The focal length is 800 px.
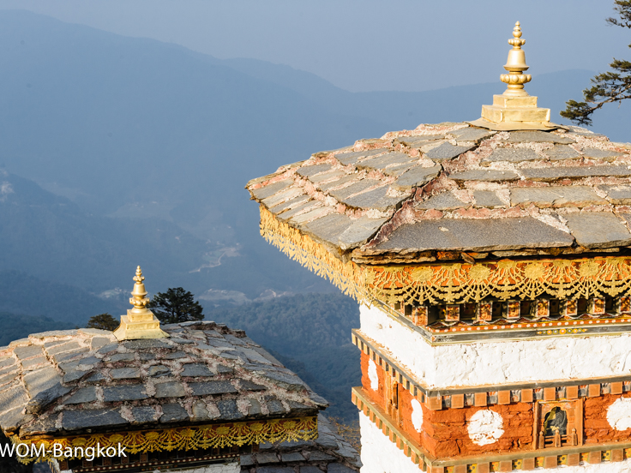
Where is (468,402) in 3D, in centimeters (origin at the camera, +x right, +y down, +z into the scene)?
(92, 100, 480)

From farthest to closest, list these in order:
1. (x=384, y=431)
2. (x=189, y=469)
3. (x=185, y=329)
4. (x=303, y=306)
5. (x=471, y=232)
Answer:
(x=303, y=306)
(x=185, y=329)
(x=189, y=469)
(x=384, y=431)
(x=471, y=232)

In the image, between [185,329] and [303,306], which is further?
[303,306]

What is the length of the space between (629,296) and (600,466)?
1.11 m

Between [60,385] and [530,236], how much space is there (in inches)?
197

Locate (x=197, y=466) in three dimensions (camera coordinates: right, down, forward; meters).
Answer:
(-1.14, 2.22, 7.70)

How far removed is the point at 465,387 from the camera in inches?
188

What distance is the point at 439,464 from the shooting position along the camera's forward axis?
480cm

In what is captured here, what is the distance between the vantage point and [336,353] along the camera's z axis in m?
60.2

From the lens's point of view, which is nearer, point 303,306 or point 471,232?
point 471,232

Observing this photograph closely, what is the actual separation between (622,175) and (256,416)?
411 cm

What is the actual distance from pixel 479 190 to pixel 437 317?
32.1 inches

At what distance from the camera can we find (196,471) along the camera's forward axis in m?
7.71

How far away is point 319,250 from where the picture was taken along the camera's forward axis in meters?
5.21

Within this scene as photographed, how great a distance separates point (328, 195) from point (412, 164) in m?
0.61

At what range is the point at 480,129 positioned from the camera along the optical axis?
5.70m

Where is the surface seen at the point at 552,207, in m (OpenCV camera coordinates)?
(1.42, -0.17, 4.75)

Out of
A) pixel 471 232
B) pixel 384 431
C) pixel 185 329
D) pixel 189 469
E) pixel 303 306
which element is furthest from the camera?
pixel 303 306

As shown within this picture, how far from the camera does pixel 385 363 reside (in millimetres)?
5448

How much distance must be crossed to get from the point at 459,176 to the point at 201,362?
13.4ft

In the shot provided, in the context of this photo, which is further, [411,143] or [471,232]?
[411,143]

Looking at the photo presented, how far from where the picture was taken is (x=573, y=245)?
4.49 meters

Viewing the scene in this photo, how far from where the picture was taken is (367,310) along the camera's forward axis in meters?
5.89
